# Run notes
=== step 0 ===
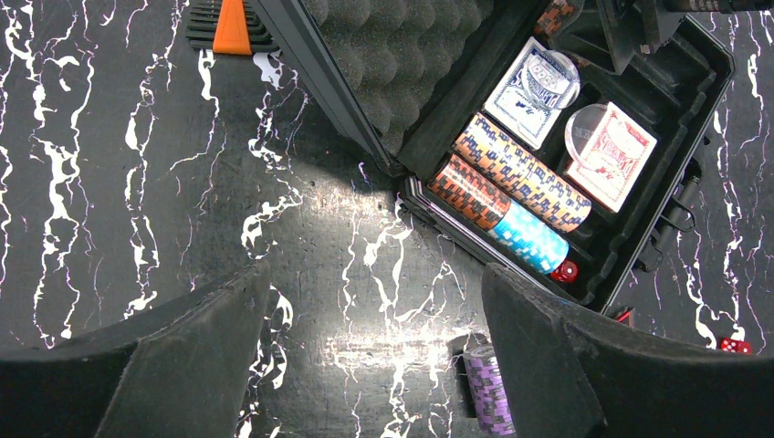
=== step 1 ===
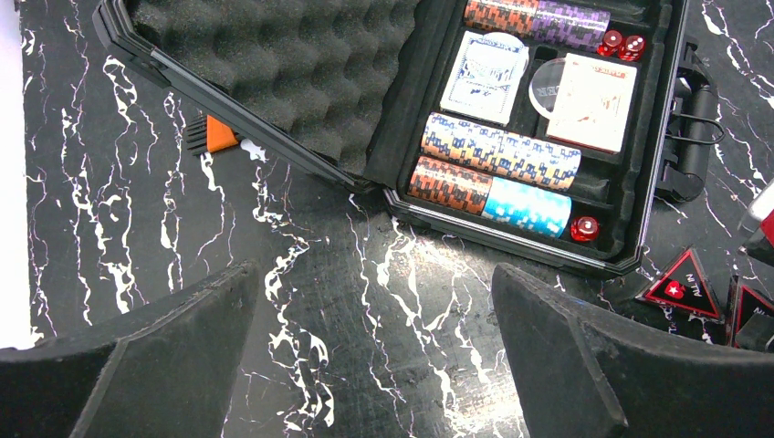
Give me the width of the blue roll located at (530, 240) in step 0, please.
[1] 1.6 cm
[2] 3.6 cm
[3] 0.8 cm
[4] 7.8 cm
[2] 3.6 cm
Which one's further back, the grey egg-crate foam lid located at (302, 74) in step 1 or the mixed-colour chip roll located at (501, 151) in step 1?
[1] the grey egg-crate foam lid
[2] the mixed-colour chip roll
[2] the mixed-colour chip roll
